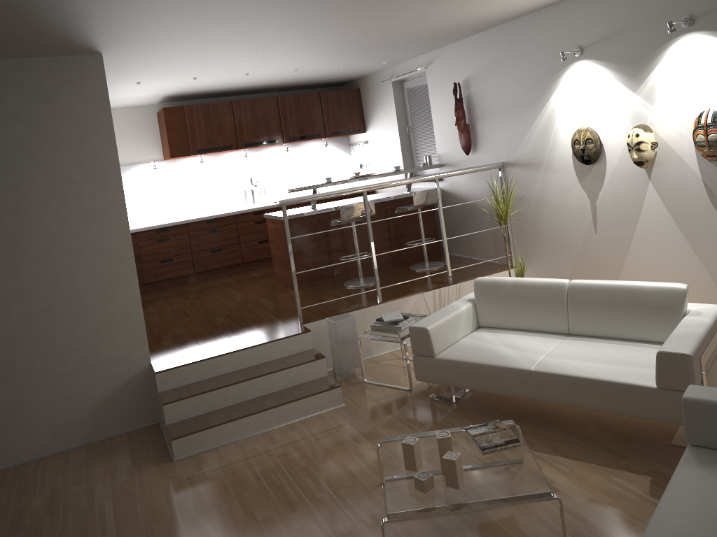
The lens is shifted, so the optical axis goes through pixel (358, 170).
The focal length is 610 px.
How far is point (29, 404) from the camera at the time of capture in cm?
429

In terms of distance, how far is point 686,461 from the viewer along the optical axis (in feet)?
8.24

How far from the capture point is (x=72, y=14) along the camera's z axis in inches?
134

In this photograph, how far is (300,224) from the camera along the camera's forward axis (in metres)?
6.50

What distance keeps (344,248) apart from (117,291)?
2.71m

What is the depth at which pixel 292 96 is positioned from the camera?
8.28 metres

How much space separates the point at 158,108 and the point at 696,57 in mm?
6395

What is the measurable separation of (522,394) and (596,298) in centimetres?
82

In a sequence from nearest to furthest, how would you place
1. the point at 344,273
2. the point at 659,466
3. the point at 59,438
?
the point at 659,466
the point at 59,438
the point at 344,273

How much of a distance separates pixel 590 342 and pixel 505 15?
2840 mm

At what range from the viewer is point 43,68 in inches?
172

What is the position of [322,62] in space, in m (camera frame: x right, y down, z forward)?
(-0.39, -1.16, 6.58)

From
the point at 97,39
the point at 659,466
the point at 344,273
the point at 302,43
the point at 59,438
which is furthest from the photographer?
the point at 344,273

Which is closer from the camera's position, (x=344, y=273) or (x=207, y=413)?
(x=207, y=413)

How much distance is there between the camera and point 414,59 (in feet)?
23.8

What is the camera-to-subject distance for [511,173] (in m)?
5.96

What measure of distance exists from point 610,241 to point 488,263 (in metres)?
1.65

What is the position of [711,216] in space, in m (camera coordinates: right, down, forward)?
(2.38, 0.31, 4.14)

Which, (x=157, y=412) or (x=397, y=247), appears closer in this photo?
(x=157, y=412)

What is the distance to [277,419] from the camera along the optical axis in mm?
4261

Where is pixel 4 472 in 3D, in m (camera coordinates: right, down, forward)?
(-2.40, 2.05, 4.16)

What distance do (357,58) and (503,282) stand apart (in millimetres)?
3149

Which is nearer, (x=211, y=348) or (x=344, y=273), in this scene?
(x=211, y=348)
